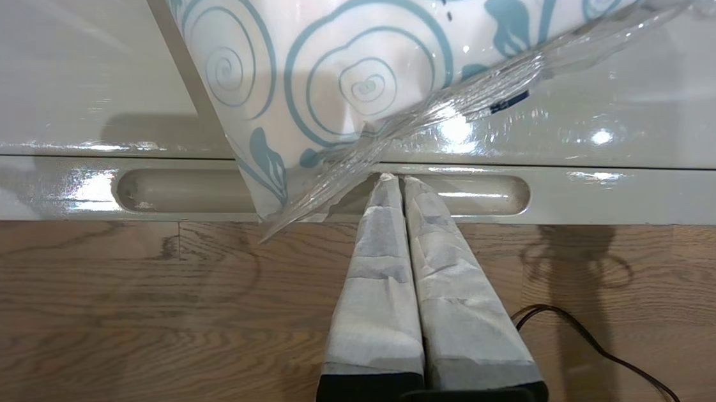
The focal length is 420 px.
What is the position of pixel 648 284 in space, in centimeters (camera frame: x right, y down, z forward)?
(56.4, 16.2, 78.9)

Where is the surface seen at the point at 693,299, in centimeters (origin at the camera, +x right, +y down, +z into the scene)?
(66.3, 19.5, 79.9)

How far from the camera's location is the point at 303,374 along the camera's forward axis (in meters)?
0.752

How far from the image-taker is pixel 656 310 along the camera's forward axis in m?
0.795

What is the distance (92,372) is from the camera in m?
0.724

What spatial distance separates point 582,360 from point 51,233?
99.5 centimetres

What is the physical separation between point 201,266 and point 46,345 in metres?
0.302

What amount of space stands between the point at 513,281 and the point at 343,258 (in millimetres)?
321

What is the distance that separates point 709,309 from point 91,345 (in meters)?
1.170

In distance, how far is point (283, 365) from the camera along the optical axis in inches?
29.46

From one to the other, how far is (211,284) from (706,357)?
97.8cm

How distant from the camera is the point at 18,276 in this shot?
70.3cm

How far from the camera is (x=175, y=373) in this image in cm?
73.5

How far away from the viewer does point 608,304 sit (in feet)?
2.577

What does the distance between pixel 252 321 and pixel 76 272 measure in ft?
1.015

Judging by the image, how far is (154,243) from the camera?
0.715 m

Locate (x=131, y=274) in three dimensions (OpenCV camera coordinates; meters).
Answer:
(-0.391, 0.128, 0.716)

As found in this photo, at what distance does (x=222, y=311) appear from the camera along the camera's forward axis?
0.732 m
